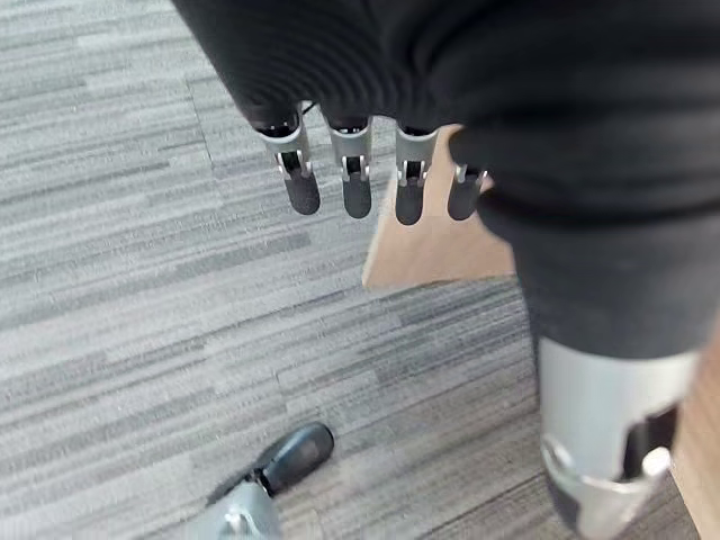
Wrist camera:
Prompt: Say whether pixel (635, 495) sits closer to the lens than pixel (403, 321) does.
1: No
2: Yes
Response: 2

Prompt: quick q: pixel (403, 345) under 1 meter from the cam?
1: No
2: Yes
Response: 2

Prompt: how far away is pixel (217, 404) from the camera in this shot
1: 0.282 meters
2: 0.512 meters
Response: 2

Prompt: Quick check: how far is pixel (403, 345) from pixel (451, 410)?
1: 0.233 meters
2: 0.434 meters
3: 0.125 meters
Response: 3

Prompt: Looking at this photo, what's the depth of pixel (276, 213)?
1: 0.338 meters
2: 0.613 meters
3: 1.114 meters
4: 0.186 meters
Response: 2

